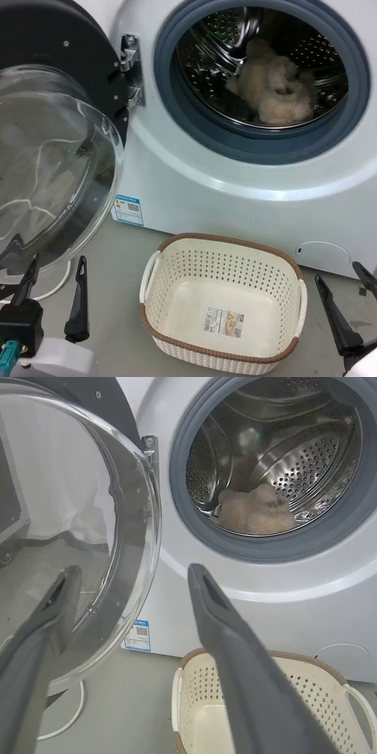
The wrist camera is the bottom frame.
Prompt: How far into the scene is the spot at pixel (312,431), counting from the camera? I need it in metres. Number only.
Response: 0.70

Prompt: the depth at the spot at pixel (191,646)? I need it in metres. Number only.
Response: 0.67

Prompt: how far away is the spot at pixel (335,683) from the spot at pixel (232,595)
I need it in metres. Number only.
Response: 0.23

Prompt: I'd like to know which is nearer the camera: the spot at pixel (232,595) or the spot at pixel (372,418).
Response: spot at pixel (372,418)

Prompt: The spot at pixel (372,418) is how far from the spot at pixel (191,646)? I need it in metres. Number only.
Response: 0.54

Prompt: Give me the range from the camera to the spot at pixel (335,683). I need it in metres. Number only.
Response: 0.53

